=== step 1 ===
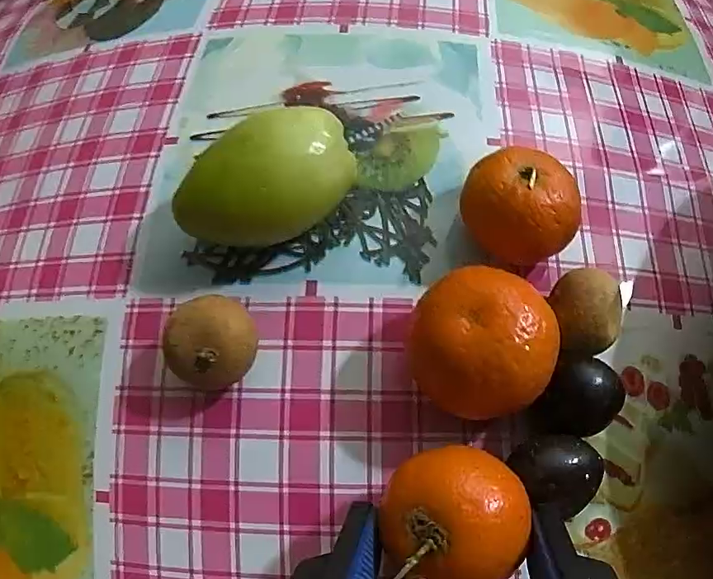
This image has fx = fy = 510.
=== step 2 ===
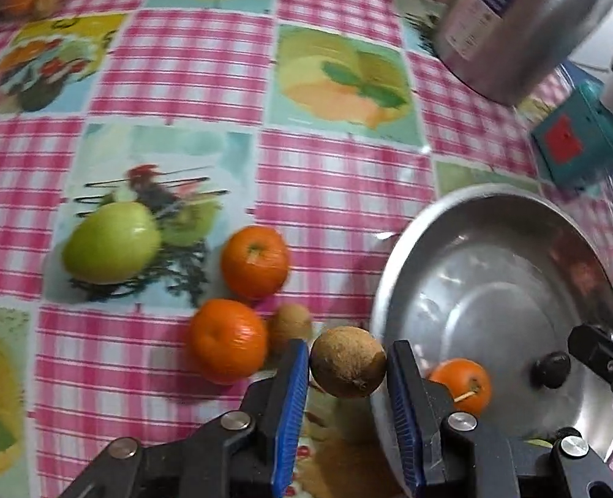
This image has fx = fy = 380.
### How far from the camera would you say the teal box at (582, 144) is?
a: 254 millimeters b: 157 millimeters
a: 254 millimeters

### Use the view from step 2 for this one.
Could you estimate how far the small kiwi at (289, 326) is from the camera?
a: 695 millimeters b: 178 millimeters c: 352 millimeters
b: 178 millimeters

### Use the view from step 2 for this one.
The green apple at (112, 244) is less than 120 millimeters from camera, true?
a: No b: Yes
a: No

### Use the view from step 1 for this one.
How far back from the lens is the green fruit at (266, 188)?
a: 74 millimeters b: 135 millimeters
b: 135 millimeters

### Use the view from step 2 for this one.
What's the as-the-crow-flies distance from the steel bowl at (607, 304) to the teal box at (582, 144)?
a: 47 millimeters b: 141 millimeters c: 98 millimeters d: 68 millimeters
b: 141 millimeters

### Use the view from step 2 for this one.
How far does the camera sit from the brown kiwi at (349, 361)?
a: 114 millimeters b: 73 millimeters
a: 114 millimeters

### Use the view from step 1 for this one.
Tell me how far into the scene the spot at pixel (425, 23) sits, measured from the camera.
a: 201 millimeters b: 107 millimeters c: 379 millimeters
a: 201 millimeters

